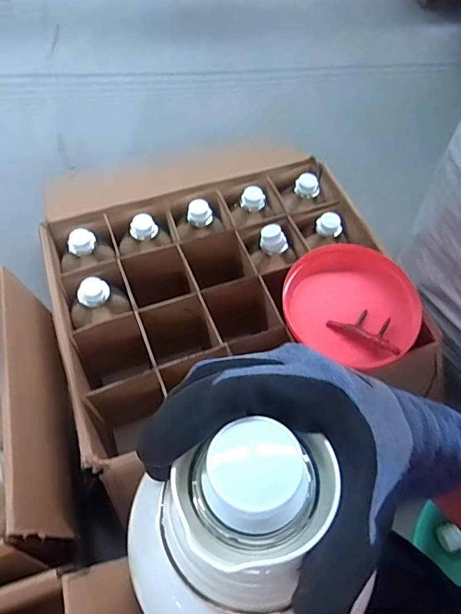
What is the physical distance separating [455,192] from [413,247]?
0.184m

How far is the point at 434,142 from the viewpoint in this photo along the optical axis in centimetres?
104.0

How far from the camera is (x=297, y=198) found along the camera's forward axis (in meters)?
0.949

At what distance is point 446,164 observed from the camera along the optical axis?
2.339 ft

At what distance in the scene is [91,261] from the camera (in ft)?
2.912

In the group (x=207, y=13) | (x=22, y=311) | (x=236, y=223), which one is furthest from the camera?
(x=207, y=13)

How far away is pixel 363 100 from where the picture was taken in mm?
1314

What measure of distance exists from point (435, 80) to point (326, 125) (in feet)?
1.028

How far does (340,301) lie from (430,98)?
68.1 centimetres

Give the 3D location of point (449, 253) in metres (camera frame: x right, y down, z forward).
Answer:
(0.370, -0.091, 0.748)

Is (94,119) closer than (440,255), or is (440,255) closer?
(440,255)

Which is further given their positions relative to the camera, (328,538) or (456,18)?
(456,18)

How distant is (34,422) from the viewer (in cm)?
67.8

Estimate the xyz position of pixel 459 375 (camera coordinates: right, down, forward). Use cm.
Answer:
(43.1, 12.9, 83.4)

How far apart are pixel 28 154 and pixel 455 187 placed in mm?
1144

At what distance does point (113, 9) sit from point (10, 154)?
0.982 meters

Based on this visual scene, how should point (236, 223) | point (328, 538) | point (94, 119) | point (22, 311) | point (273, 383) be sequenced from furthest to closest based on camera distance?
point (94, 119)
point (236, 223)
point (22, 311)
point (273, 383)
point (328, 538)

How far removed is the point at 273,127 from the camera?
1.464 m

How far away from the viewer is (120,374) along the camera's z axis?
3.193 feet

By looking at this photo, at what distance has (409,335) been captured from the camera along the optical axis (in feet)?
2.394

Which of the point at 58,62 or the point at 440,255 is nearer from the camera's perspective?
the point at 440,255

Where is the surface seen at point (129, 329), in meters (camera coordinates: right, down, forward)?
(-0.184, 0.042, 0.808)

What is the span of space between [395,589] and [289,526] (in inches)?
13.41
